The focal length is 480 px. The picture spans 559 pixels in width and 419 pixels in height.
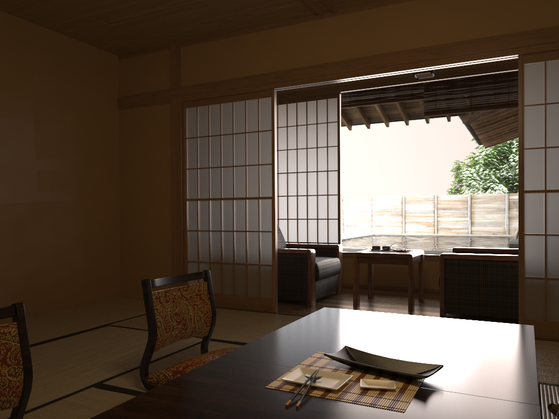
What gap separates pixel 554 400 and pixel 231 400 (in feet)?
5.54

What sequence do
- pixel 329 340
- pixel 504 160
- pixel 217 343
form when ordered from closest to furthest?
pixel 329 340 < pixel 217 343 < pixel 504 160

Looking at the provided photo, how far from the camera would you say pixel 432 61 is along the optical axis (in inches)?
140

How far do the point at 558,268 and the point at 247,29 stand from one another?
4.78 m

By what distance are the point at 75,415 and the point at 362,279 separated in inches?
156

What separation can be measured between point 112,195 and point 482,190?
13.4m

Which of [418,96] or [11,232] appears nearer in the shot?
[11,232]

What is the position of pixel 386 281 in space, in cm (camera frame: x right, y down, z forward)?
(121, 70, 544)

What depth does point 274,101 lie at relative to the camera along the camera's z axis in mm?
4190

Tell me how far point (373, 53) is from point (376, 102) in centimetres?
180

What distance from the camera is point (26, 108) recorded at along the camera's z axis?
4072 mm

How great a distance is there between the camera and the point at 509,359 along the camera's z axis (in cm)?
165

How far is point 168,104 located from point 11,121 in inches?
54.0

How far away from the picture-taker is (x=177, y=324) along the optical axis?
2.49 m

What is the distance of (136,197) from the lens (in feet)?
16.1

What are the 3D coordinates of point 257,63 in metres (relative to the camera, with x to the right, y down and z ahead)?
(-0.19, -1.37, 4.25)

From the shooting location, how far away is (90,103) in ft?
15.3

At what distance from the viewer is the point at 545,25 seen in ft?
10.6

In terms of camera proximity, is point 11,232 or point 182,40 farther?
point 182,40

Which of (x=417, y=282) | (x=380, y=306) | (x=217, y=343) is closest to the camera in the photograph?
(x=217, y=343)

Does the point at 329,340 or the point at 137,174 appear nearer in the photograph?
the point at 329,340

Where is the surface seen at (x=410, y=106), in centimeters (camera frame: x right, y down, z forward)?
(181, -156, 669)

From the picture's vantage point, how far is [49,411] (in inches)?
83.6
